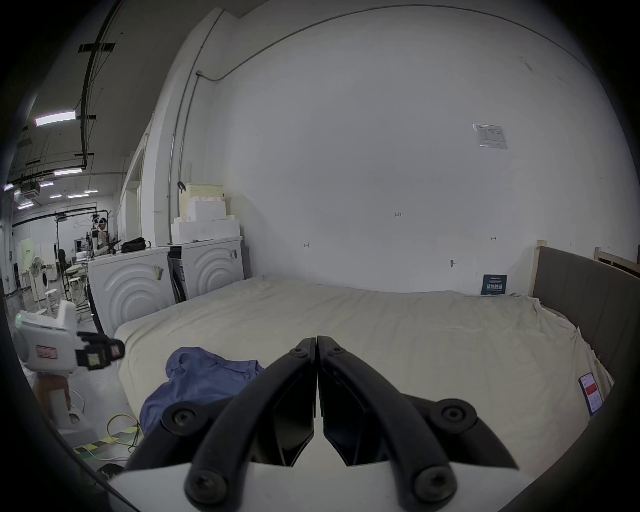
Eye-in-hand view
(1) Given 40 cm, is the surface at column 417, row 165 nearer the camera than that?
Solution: no
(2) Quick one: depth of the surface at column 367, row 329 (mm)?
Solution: approximately 664 mm
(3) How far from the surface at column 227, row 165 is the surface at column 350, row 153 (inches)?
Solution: approximately 52.4 in
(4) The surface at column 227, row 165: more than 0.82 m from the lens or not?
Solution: yes
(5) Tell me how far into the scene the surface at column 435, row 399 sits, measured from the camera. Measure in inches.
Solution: approximately 12.0 in
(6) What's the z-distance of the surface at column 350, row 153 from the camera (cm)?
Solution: approximately 111.1 cm
